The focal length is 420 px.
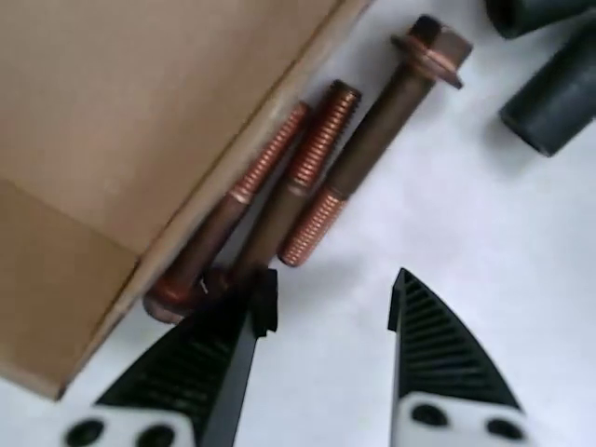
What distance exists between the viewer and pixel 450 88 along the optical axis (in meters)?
0.114

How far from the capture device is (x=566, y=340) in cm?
15.1

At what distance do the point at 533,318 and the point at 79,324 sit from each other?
0.142 metres

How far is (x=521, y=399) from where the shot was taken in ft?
0.535

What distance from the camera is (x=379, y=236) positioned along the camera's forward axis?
13.3 centimetres

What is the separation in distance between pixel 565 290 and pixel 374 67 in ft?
0.325

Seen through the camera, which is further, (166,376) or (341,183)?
(341,183)

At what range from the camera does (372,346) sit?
6.00 inches

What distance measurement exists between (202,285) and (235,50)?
70 mm

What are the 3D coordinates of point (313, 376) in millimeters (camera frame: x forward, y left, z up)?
(159, -6, -58)

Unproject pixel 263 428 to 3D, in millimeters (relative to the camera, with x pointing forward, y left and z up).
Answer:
(170, 14, -83)

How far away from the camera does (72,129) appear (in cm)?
11.6

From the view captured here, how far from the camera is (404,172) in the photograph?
0.408ft

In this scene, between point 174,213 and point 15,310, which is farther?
point 174,213

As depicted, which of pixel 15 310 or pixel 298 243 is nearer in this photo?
pixel 15 310

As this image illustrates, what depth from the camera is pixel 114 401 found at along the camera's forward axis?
0.259ft

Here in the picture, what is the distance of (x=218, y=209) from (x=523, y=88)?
0.085 m

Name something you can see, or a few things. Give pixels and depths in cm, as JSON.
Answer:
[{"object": "cardboard box", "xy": [113, 122], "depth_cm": 11.5}]
